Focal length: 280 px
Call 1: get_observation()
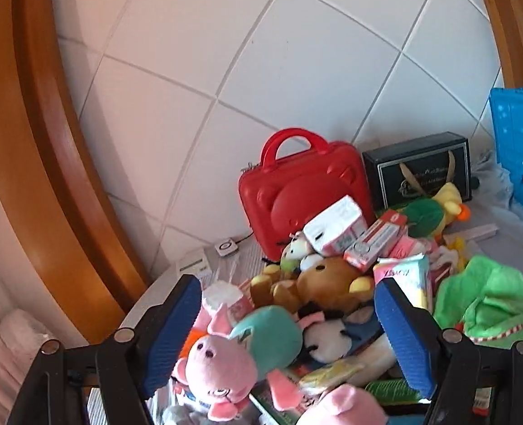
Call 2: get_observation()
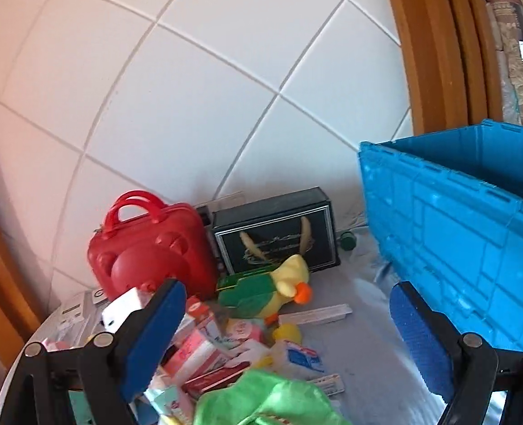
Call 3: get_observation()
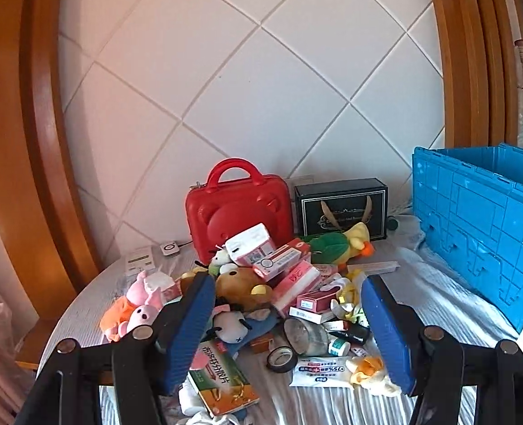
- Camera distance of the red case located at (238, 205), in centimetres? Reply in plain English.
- Depth: 73.3 cm.
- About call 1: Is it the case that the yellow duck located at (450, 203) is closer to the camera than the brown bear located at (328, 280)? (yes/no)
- No.
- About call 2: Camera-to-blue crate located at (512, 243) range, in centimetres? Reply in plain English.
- Around 18.2 cm.
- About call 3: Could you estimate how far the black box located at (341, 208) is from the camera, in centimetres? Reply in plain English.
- Maybe 79.0 cm.
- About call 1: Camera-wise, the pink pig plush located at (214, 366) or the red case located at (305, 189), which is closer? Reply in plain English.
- The pink pig plush sits closer.
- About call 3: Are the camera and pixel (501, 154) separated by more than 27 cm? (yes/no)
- Yes.
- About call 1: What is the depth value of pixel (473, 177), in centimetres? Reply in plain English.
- Its depth is about 62.8 cm.
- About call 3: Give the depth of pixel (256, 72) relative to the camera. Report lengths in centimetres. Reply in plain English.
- Estimated at 83.7 cm.
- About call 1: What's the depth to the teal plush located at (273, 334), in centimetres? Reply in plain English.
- Estimated at 31.8 cm.
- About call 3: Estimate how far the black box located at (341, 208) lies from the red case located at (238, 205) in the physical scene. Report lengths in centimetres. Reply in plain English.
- About 30.0 cm apart.
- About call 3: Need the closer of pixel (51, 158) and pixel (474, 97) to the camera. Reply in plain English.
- Pixel (51, 158) is nearer the lens.
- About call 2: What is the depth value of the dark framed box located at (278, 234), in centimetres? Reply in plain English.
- Approximately 62.2 cm.
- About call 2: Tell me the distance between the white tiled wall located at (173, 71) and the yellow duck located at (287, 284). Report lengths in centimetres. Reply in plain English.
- That's roughly 61.2 cm.
